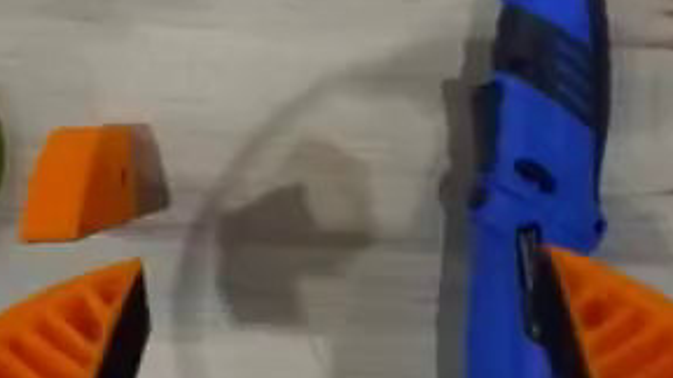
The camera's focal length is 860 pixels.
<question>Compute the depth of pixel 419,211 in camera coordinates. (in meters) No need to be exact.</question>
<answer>0.37 meters.</answer>
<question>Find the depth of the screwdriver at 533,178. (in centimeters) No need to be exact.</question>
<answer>34 centimeters.</answer>
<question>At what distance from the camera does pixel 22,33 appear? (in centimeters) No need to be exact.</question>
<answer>37 centimeters.</answer>
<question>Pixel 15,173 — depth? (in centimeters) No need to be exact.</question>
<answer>37 centimeters.</answer>
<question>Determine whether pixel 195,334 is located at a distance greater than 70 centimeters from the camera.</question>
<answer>No.</answer>
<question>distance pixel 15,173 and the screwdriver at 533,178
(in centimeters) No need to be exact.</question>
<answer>22 centimeters.</answer>
